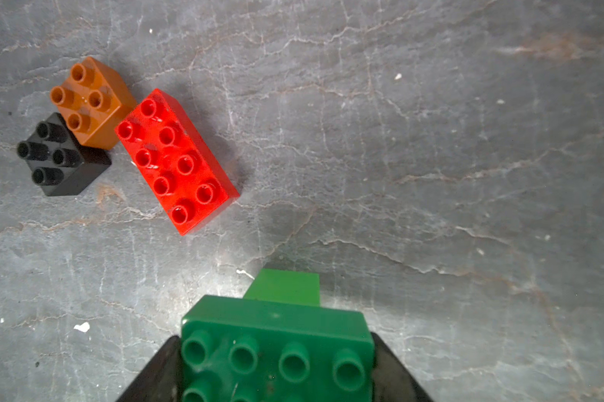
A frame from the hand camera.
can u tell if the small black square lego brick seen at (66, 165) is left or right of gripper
left
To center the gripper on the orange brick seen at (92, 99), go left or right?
left
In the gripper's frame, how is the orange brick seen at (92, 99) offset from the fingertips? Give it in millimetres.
left: 94 mm / up: 72 mm / forward: 76 mm
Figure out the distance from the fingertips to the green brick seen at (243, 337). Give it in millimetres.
20 mm
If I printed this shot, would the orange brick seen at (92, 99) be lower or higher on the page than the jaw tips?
higher
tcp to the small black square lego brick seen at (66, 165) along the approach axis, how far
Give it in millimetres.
67 mm
